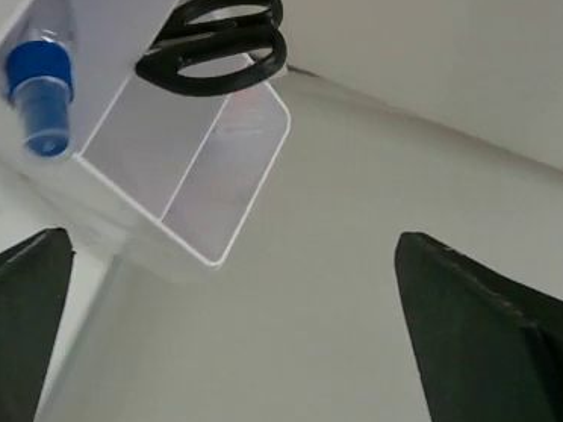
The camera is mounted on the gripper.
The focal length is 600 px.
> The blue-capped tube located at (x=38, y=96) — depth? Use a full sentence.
The camera is 0.195 m from the blue-capped tube located at (x=38, y=96).
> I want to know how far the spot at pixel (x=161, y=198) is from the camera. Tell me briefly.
Its depth is about 0.274 m.
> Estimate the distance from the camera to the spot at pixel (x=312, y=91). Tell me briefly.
It's roughly 0.635 m from the lens.
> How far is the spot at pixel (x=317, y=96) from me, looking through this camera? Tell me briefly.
I'd estimate 0.634 m.
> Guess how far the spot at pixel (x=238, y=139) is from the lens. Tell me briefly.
Around 0.327 m.
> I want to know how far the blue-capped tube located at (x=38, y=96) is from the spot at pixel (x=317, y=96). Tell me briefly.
0.463 m or so.
